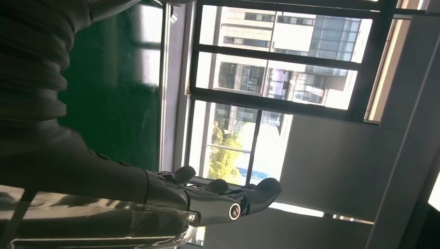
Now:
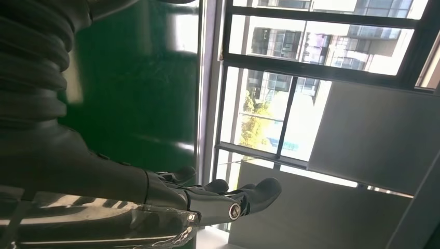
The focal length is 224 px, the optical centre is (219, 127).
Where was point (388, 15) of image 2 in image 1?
[336, 57]
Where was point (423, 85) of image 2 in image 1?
[370, 118]
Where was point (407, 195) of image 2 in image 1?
[368, 222]
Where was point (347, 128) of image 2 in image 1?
[310, 158]
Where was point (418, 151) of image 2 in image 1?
[373, 178]
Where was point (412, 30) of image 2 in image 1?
[356, 71]
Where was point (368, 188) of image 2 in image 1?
[334, 216]
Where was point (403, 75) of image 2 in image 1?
[353, 110]
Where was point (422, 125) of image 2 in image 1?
[374, 153]
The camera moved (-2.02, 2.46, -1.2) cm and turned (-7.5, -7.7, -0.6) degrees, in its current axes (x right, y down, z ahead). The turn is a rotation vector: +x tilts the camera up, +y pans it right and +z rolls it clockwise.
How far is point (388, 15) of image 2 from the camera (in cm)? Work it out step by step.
Match in image 1: (336, 57)
Lens distortion: small
With the camera's turn undone = (336, 57) rotated by (7.5, 7.7, 0.6) degrees = (387, 17)
Disparity in y = 17 − 15 = 2 px, too small to triangulate
Depth by eye ≈ 194.6 cm
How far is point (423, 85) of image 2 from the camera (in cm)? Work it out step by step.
Match in image 1: (370, 118)
Lens distortion: small
With the camera's turn undone = (370, 118) rotated by (7.5, 7.7, 0.6) degrees = (421, 88)
Disparity in y = 88 − 85 = 3 px, too small to triangulate
Depth by eye ≈ 192.1 cm
